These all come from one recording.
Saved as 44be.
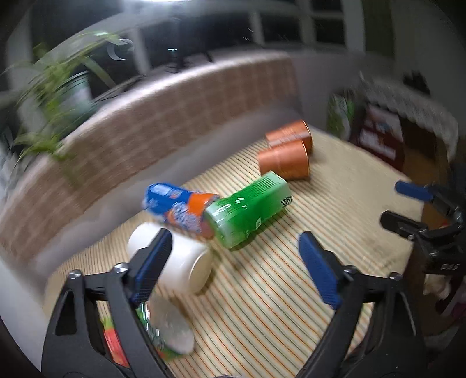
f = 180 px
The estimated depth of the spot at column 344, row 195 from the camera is 10.8 inches.
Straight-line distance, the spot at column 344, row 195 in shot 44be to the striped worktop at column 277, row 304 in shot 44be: 8.5 inches.
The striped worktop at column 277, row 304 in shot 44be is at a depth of 7.0 inches.
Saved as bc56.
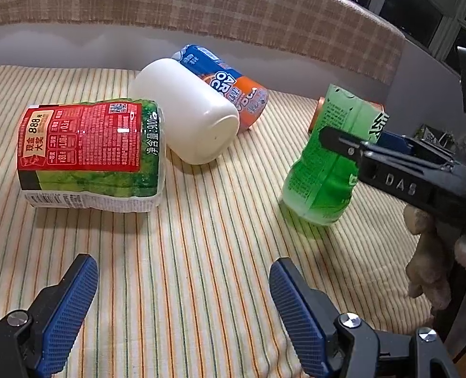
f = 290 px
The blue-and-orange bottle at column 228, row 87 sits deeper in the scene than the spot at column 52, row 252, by 5.3 inches.
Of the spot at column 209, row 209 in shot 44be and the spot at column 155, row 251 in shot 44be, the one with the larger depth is the spot at column 209, row 209 in shot 44be.
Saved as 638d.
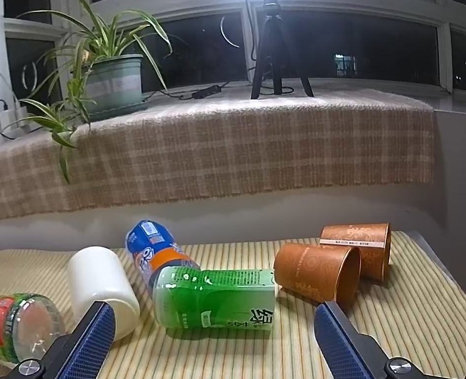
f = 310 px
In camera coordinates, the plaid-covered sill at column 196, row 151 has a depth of 17.0 inches.
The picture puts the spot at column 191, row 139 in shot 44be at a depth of 13.8 inches.
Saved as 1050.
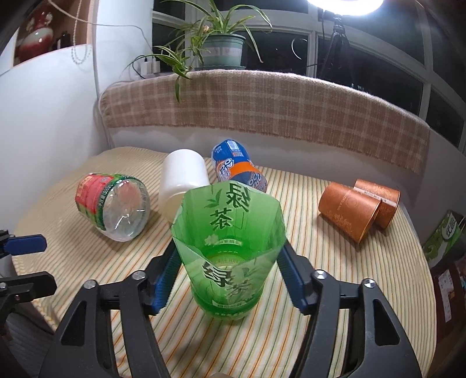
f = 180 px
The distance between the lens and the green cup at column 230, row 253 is 5.5 inches.
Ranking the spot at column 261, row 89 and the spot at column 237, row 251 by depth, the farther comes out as the spot at column 261, row 89.
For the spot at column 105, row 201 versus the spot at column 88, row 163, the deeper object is the spot at column 88, row 163.
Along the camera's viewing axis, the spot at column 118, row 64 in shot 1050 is 16.5 inches out.
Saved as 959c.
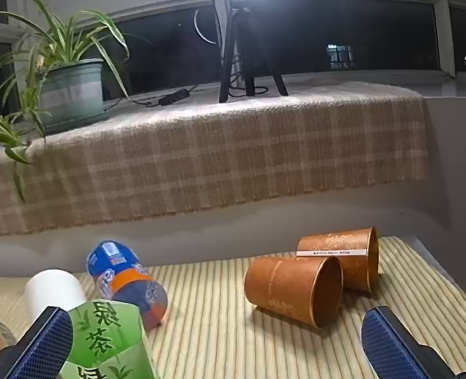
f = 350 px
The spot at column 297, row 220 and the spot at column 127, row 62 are 36.9 inches apart.
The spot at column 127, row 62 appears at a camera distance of 44.7 inches.
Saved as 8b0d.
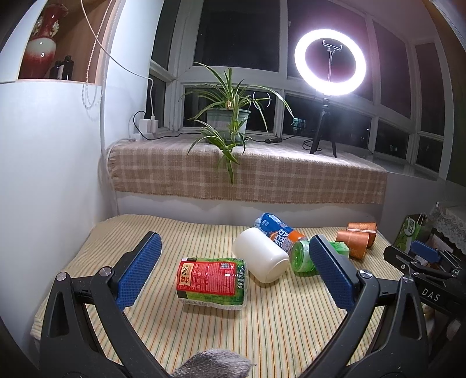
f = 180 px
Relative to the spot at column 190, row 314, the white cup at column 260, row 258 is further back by 2.4 inches.
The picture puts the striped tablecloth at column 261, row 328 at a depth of 7.8 inches.
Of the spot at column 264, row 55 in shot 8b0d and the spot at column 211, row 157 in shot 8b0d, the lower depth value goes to the spot at column 211, row 157 in shot 8b0d.
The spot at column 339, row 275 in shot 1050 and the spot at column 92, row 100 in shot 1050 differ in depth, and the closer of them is the spot at column 339, row 275 in shot 1050.
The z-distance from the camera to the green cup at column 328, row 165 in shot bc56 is 9.2 inches.
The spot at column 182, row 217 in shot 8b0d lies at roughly 19.7 inches from the camera.
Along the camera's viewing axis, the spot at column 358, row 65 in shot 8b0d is 15.4 inches out.
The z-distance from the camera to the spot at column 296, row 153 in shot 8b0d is 20.6 inches.
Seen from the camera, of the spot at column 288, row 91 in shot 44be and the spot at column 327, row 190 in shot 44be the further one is the spot at column 288, row 91 in shot 44be.
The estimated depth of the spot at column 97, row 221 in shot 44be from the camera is 11.6 inches.
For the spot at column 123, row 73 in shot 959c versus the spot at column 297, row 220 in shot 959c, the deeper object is the spot at column 123, row 73 in shot 959c.
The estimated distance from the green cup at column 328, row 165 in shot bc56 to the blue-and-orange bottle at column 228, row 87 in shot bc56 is 5.7 inches.
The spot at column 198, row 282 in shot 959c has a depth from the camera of 16.3 inches.
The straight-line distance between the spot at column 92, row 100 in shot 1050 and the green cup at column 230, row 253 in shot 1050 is 24.4 inches.
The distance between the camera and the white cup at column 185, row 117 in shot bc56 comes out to 9.5 inches.
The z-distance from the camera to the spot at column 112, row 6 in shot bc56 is 12.7 inches.
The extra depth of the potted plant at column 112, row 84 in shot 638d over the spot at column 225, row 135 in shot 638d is 3.4 inches.
